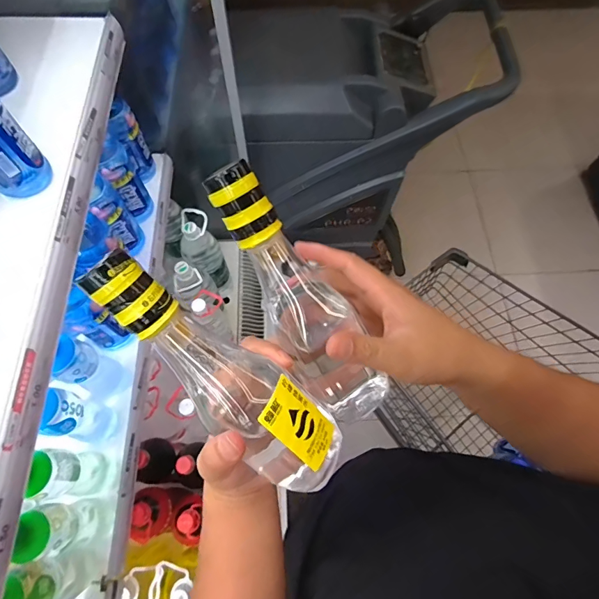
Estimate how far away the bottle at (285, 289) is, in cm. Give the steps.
Endpoints: (230, 163), (363, 417)
Actual size ≈ 22.0 cm
Size in pixels = √((363 − 230)² + (417 − 163)²) = 287 px
Focal length ≈ 390 px
Depth = focal length × actual size / size in pixels = 390 × 22.0 / 287 = 29.9 cm
